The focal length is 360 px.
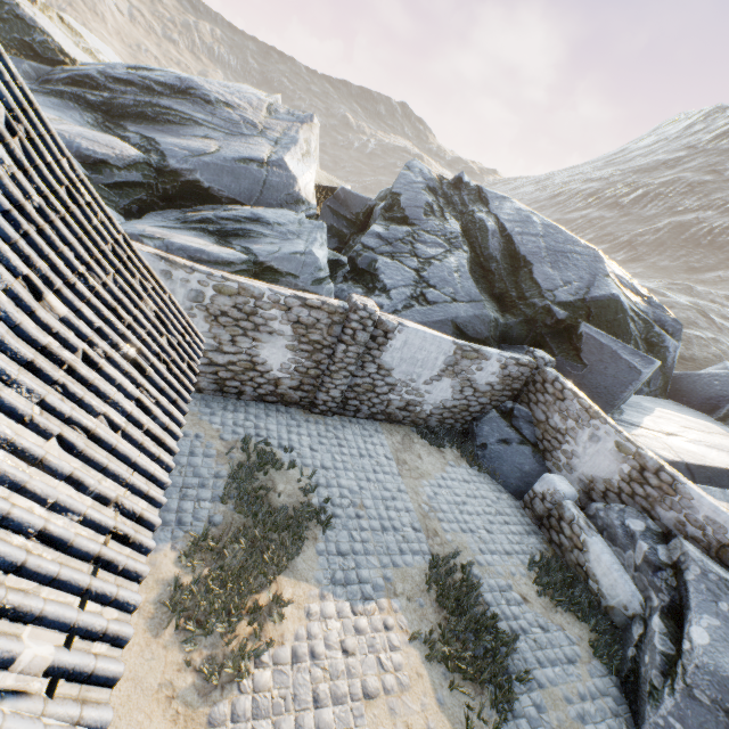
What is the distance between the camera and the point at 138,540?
8.27 feet

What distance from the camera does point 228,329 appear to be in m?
7.95

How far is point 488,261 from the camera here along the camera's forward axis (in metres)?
14.7

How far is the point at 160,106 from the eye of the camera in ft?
52.0

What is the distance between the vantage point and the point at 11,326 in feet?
7.88

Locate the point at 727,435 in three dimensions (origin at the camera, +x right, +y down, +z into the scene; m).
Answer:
(11.76, 2.31, 11.81)

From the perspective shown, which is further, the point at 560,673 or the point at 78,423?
the point at 560,673

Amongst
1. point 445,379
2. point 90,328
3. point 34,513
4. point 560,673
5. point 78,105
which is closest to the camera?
point 34,513

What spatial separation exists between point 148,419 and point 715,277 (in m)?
77.4

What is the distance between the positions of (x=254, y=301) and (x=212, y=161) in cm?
936

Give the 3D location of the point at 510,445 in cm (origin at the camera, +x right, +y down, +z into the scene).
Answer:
(425, 236, 1058)

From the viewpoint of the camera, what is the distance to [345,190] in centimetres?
1872

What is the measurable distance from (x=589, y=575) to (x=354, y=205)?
56.4ft

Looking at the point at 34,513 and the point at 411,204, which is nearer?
the point at 34,513

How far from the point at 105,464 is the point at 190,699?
357cm

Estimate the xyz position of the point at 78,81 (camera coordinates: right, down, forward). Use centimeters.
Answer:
(-1254, -1239, 1596)

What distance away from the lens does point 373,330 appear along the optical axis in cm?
884

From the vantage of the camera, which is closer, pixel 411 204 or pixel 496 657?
pixel 496 657

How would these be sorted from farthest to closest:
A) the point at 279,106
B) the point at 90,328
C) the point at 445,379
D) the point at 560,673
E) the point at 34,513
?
the point at 279,106, the point at 445,379, the point at 560,673, the point at 90,328, the point at 34,513

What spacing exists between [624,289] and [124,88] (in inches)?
904

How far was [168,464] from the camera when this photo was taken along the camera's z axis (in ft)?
10.4

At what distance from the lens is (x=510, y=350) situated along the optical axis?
13.1m

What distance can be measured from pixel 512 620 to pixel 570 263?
12532 millimetres
